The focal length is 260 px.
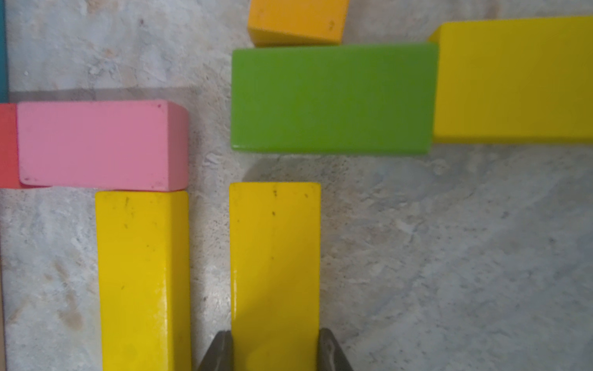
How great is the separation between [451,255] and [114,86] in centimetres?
14.0

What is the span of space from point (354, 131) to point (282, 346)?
6.7cm

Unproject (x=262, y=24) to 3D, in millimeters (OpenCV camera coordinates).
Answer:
(-11, -46, 81)

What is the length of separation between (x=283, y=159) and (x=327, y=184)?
0.060ft

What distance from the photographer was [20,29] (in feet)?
0.331

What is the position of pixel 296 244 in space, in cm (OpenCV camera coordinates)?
(-0.1, 1.7, 8.3)

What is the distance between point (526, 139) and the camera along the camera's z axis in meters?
0.081

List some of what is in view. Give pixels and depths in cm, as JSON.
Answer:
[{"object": "long yellow block", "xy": [275, 247], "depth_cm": 8.2}, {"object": "green block", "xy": [332, 98], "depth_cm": 8.1}]

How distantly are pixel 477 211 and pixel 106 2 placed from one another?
0.155 metres

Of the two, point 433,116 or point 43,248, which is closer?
point 433,116

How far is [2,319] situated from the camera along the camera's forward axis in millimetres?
108

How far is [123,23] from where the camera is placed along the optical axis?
98 millimetres

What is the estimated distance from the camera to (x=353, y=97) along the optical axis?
0.081 m

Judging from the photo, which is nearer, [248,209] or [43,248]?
[248,209]

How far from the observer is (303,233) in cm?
8.3

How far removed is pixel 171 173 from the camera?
0.088 metres

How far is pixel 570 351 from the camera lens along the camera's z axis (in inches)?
3.77
